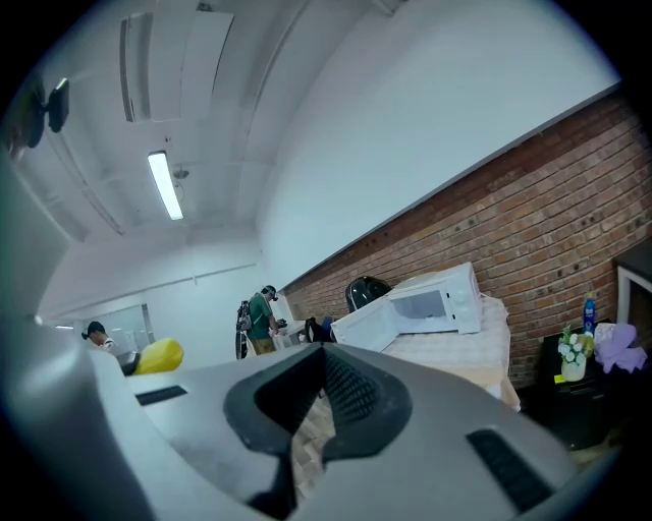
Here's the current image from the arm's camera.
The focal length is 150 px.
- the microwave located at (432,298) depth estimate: 77 cm.
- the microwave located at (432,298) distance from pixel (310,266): 121 cm.
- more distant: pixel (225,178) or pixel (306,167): Pixel (225,178).
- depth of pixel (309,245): 161 cm.
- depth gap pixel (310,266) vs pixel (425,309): 85 cm.
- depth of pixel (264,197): 236 cm.
